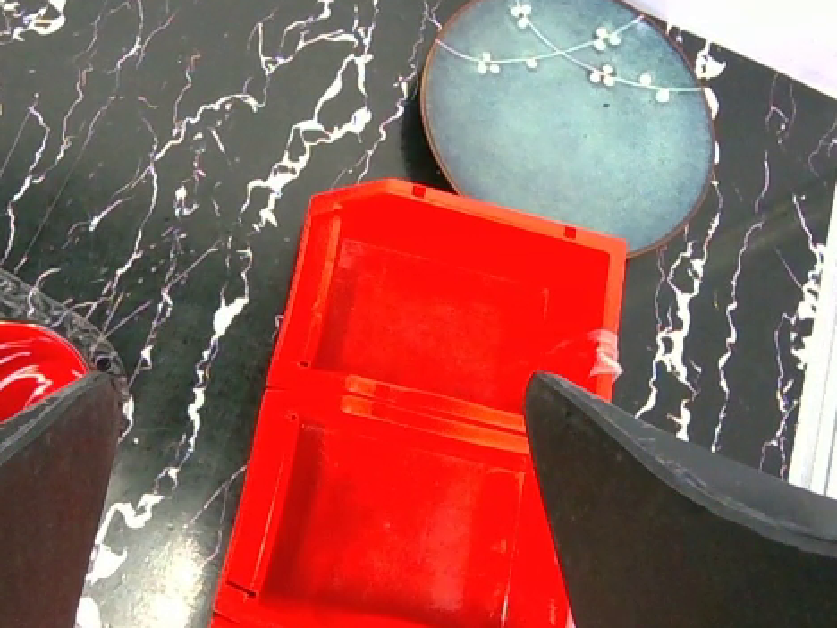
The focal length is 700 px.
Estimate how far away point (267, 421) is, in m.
0.39
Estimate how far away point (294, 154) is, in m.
0.47
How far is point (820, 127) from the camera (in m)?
0.54
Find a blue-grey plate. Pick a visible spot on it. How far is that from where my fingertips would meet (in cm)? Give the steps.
Where the fingertips would meet: pixel (324, 394), depth: about 14.9 cm
Blue-grey plate: pixel (566, 111), depth: about 49.7 cm
Forward = object depth - fingertip depth = 49.7 - 14.9 = 34.8 cm
Right of the fingertips: about 16.8 cm
Down from the fingertips: about -15.5 cm
Total distance = sqrt(forward^2 + right^2 + down^2) = sqrt(34.8^2 + 16.8^2 + (-15.5)^2) = 41.6 cm
